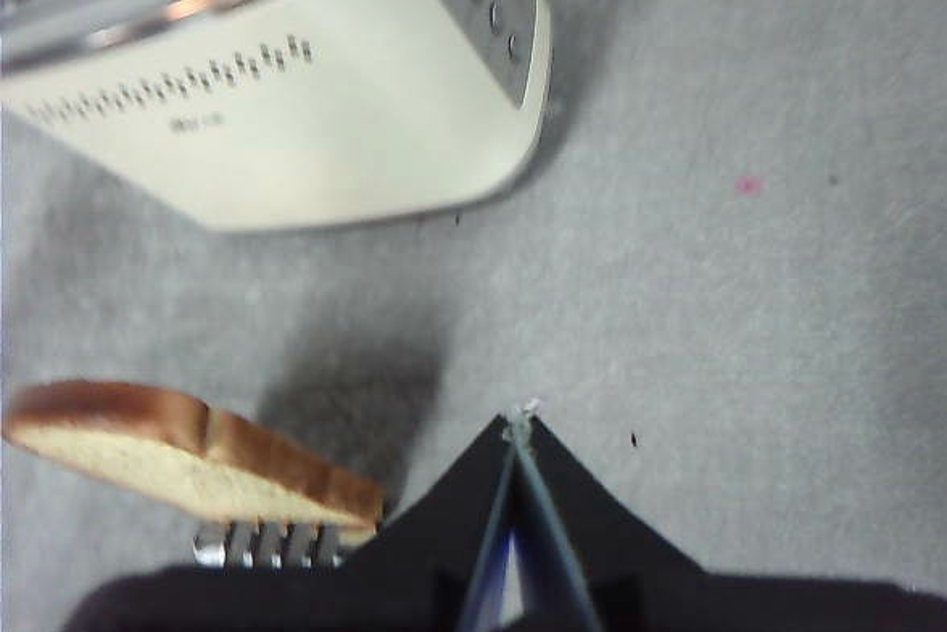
Query: Where does the toaster sit laterally compared with the fingertips?
Result: It comes to 3.9 inches to the left.
Query: Report fingertip-to-slice range.
Result: 7.1 inches from the fingertips.
Query: As the gripper's camera sees it, which way, up or down, to aim at the toaster?
Result: That's a move up.
Query: How far past the fingertips, in the pointing direction, is the toaster?
Result: Approx. 7.3 inches.
